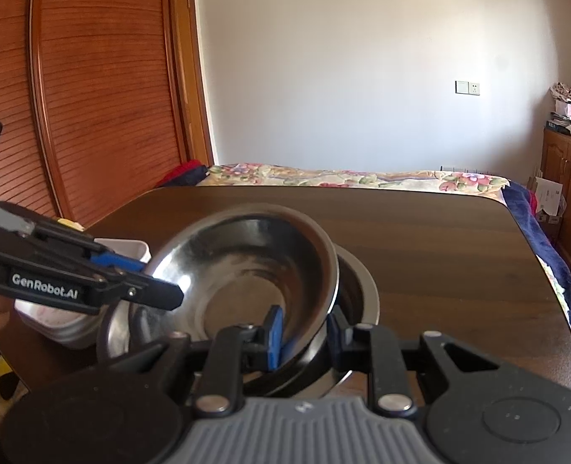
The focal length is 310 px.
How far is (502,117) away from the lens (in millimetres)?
1544

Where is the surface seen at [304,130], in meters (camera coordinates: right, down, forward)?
(0.132, -0.738, 2.138)

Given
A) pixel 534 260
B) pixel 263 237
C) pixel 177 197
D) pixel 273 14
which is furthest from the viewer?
pixel 273 14

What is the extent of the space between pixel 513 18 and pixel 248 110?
2055mm

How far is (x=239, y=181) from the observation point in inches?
54.22

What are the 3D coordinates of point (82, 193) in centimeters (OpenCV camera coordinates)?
(-72.9, -14.0, 91.7)

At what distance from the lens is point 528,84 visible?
1.35m

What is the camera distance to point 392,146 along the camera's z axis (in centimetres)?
195.6

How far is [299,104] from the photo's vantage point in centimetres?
206.2

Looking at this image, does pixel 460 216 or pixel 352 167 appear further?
pixel 352 167

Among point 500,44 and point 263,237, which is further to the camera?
point 500,44

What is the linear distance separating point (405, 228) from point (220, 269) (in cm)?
23.1

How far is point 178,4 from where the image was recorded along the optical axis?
1738mm

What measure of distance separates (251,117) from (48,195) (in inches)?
67.16

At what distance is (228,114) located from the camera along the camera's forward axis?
2.29 metres

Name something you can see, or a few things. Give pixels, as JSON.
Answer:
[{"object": "white dish", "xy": [124, 252]}]

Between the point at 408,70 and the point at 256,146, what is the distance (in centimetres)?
126.8

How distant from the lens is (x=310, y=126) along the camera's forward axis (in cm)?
210.9
